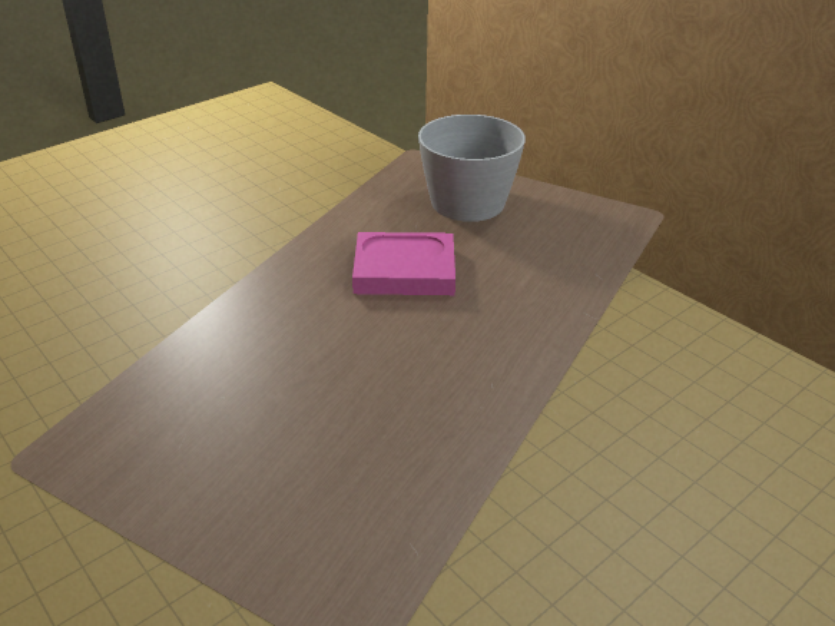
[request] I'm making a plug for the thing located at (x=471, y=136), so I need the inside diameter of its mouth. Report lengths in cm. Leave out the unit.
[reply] 11.0
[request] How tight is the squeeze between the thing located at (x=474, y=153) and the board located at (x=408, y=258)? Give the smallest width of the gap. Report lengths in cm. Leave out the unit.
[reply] 5.3
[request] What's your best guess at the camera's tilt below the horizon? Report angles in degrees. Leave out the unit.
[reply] 37
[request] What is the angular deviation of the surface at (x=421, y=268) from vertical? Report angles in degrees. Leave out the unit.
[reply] 90
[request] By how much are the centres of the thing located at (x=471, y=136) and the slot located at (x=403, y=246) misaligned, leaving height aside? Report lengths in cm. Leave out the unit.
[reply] 14.4
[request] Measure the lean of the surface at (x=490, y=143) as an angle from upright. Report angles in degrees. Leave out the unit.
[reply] 11
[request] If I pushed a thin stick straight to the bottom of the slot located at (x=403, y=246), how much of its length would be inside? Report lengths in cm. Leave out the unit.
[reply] 0.3
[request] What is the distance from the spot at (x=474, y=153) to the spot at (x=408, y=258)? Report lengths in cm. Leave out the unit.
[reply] 20.8
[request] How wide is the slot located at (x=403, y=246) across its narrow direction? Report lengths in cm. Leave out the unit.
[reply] 4.1
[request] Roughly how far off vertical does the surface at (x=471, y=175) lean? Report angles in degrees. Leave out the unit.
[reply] 9
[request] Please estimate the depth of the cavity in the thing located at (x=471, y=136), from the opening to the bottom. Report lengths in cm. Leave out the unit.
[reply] 7.7
